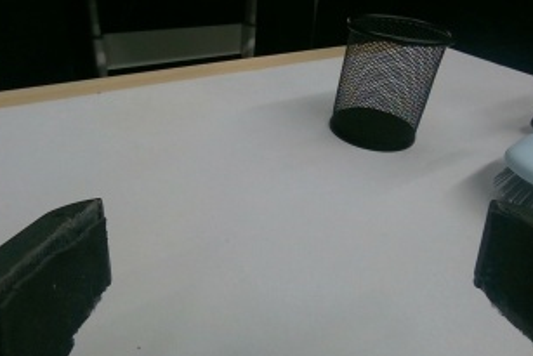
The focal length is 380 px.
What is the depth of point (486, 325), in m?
0.201
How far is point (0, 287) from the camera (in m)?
0.054
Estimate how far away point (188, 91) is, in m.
0.419
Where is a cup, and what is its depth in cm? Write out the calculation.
Location: (389, 79)
Edge pixels: (377, 151), (401, 17)
Apparent size = sqrt((401 - 377)^2 + (151 - 17)^2) = 136 px
Physical size: about 11.9 cm
Depth = focal length * physical size / apparent size = 380 * 11.9 / 136 = 33.2 cm
